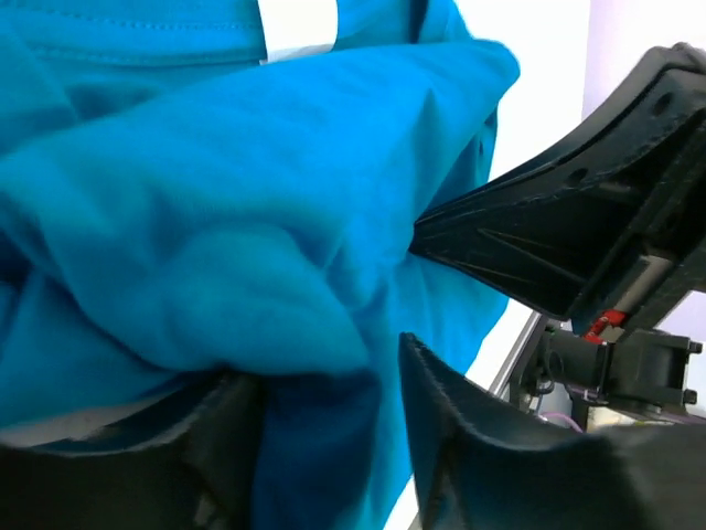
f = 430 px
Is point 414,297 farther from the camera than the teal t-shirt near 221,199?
yes
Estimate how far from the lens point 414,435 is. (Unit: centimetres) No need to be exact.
11 centimetres
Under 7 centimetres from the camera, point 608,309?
no
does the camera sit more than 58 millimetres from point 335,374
yes
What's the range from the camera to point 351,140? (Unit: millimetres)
132 millimetres
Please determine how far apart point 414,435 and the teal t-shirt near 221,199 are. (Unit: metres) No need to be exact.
0.08 metres
